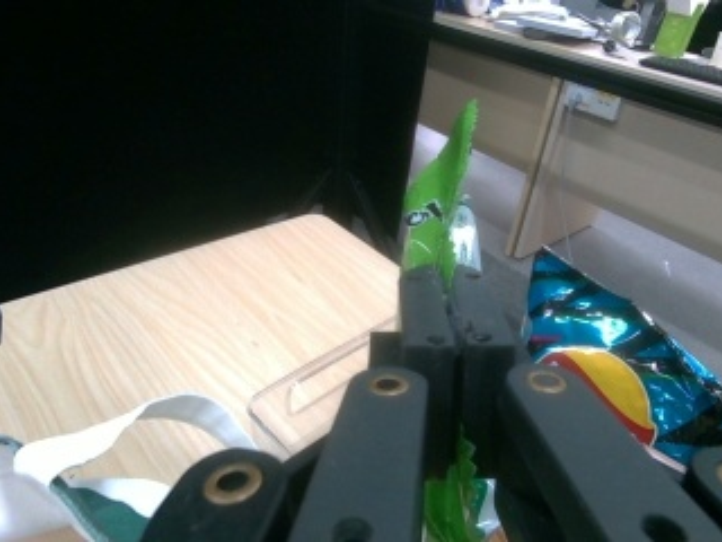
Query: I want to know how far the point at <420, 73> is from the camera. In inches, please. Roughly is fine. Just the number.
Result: 50
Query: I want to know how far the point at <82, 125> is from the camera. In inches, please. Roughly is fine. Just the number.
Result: 43
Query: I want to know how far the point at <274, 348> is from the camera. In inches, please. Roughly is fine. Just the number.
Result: 18
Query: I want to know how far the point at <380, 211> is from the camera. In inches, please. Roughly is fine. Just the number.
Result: 61
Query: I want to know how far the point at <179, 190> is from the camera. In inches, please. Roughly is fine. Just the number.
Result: 51
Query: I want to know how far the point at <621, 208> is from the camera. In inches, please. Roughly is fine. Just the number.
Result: 55
